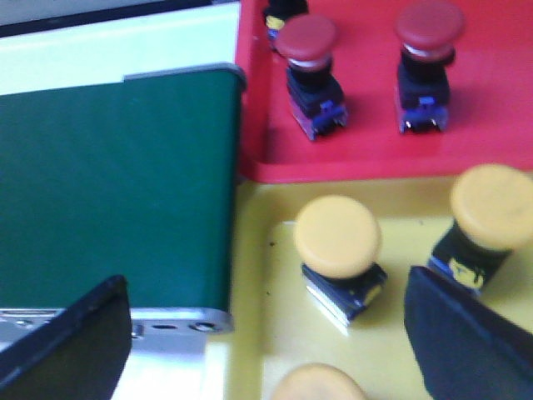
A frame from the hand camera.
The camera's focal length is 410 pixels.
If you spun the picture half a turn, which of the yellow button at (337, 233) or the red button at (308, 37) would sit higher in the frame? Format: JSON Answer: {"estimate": "the yellow button"}
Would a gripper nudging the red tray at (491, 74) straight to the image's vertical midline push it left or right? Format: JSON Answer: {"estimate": "left"}
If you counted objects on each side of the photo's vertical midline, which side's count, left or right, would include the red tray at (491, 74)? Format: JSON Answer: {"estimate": "right"}
